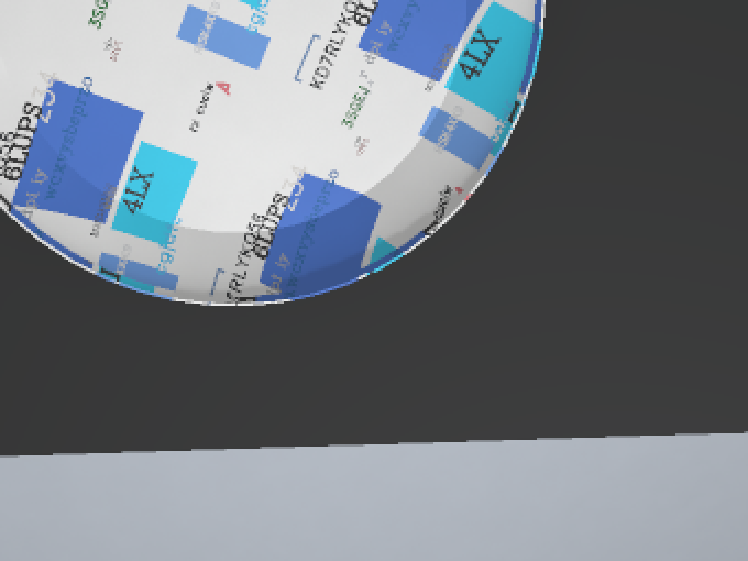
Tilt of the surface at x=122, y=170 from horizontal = 0°
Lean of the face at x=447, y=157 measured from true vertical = 55°
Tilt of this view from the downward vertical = 31°
